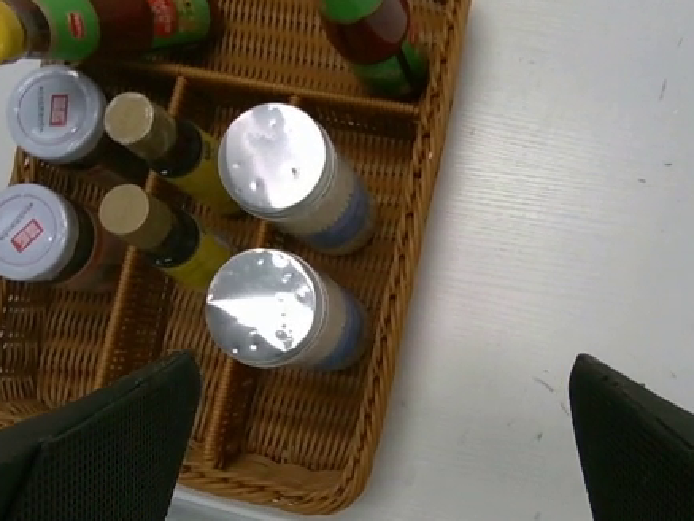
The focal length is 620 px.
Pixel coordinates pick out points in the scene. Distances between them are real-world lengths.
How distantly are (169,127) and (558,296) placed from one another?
0.907 feet

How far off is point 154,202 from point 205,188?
0.072 meters

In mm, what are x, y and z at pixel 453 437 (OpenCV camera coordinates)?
(76, 127, 434)

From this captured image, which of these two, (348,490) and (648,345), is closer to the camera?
(348,490)

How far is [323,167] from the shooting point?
31.7 cm

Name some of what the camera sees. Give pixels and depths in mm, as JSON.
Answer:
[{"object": "jars", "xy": [56, 111], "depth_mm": 415}]

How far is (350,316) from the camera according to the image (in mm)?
375

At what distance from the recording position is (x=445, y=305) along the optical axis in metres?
0.448

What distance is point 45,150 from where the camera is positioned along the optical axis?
1.351 feet

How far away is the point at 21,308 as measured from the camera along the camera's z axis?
1.569 feet

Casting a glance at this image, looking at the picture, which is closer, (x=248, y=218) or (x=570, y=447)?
(x=570, y=447)

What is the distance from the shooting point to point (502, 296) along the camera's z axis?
0.440m

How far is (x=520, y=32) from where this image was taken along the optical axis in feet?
1.522

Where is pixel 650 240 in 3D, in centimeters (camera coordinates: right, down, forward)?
(21.5, -1.4, 42.3)

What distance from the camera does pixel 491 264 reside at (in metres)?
0.445

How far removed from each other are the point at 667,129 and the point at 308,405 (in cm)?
32.7

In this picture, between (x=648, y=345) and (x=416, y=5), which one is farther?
(x=416, y=5)

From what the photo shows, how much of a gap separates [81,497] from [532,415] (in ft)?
1.227
